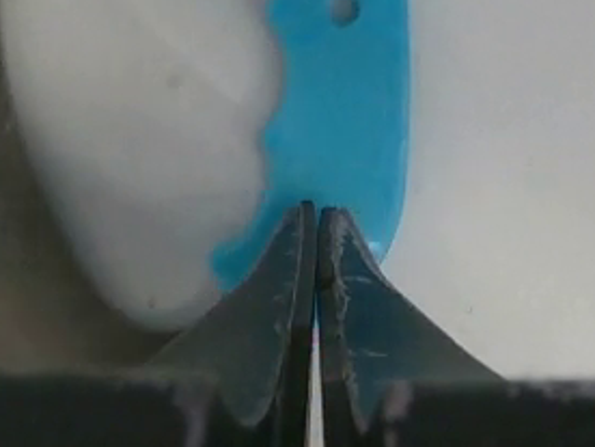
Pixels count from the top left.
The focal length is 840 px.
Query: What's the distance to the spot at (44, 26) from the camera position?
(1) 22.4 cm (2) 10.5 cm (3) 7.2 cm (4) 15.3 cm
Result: 4
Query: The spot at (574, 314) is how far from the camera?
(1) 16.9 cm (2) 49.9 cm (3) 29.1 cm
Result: 1
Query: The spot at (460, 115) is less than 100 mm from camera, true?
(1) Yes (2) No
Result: 2
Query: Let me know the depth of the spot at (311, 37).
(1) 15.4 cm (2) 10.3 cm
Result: 1
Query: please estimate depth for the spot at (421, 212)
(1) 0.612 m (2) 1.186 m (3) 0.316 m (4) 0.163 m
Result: 4
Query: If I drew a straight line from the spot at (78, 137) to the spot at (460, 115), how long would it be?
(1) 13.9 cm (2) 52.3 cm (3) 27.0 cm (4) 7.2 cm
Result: 4
